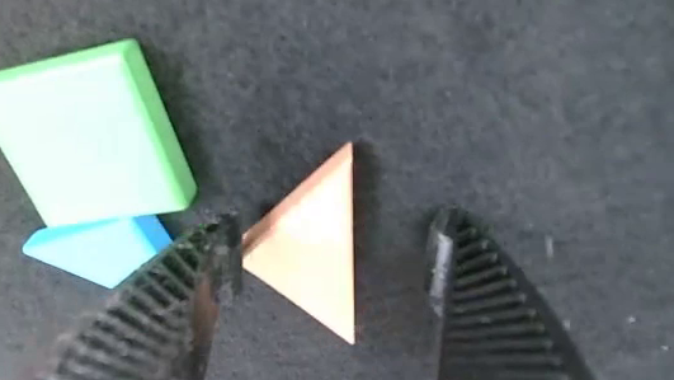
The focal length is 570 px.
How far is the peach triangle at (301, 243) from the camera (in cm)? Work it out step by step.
Physical span ≈ 2.5 cm
Edge pixels: (242, 244), (353, 243)
Span in the image = √((353 − 242)² + (244 − 243)²) = 111 px
Distance from the camera = focal length × physical span ÷ span in the image = 570 × 2.5 ÷ 111 = 12.8 cm
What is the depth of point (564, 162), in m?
0.106
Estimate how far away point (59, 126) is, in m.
0.112
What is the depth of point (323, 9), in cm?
10.0
